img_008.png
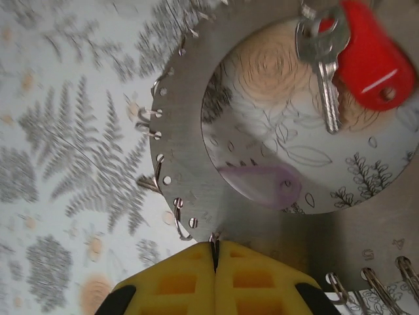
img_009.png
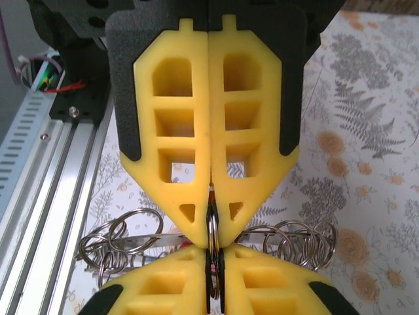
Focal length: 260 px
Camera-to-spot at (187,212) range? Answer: I'd estimate 0.079 m.
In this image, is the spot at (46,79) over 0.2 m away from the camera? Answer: Yes.
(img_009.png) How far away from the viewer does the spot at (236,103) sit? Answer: Estimated at 0.070 m.
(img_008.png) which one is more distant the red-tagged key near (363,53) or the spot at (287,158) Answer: The spot at (287,158), by depth.
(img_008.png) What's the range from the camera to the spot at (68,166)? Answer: The camera is 0.194 m from the spot at (68,166).
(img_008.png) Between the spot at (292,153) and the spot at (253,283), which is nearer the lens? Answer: The spot at (253,283) is closer.
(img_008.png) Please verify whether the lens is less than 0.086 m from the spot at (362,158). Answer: No.
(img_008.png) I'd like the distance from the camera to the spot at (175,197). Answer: 0.120 m from the camera.
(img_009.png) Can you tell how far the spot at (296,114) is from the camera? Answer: Depth: 0.071 m.
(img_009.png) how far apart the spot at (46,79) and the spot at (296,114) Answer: Estimated: 0.439 m.
